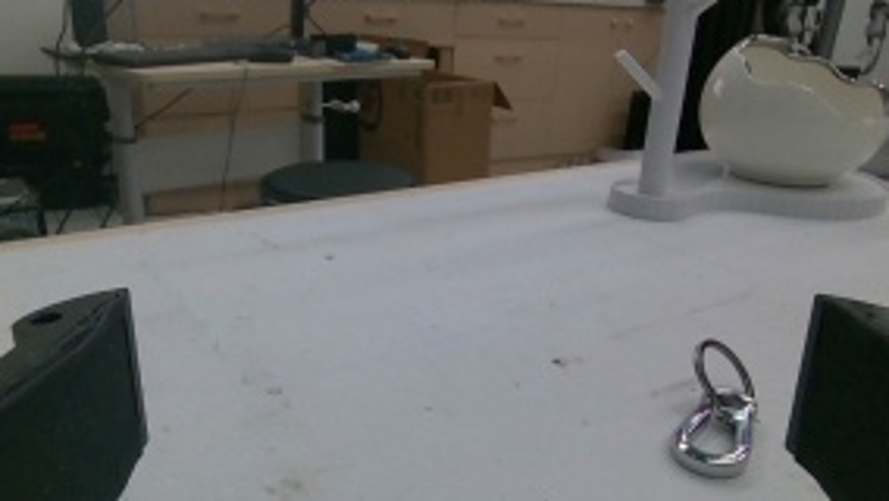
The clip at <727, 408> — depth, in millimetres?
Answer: 244 mm
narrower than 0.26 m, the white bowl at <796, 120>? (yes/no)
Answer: yes
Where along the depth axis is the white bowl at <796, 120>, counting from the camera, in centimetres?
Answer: 48.8 cm
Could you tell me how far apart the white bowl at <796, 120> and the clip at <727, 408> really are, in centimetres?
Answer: 33.8 cm
